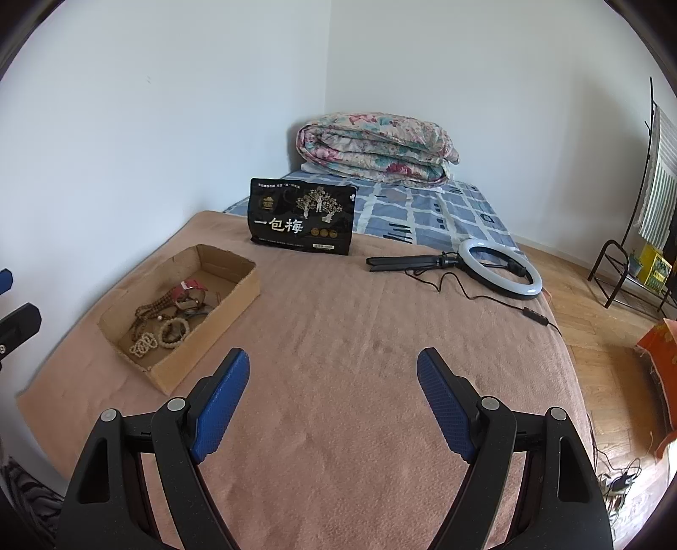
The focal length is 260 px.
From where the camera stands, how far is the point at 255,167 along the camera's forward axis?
91.2cm

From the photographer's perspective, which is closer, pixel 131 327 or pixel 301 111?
pixel 131 327

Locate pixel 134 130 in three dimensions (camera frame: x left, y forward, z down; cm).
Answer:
(44.3, 37.8, -33.7)

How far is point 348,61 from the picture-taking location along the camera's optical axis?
1150 mm

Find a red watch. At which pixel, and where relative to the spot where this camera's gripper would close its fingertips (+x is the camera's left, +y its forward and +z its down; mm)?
[190, 287], offset (224, 235, -28)

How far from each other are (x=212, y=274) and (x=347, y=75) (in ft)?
4.800

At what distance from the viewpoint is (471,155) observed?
1285 millimetres

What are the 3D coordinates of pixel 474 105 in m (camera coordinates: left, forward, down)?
(-0.832, 1.102, -1.035)

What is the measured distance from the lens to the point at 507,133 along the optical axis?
3.688ft

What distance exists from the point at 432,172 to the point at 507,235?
0.445m

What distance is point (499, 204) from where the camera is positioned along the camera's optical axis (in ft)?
4.571

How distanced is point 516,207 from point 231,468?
1.878 metres

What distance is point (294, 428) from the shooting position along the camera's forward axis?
26.7 centimetres

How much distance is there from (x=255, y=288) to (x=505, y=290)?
20.05 inches

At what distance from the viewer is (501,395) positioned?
298 millimetres

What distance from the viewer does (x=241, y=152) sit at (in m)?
0.798

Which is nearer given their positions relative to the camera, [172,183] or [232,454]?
[232,454]

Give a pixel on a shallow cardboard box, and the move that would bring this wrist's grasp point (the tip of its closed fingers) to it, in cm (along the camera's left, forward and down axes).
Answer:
[237, 292], offset (14.5, 24.3, -2.1)

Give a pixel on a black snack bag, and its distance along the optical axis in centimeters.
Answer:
(302, 216), 54.1 centimeters

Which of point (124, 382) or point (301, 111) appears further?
point (301, 111)

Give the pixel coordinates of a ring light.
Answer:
[499,267]
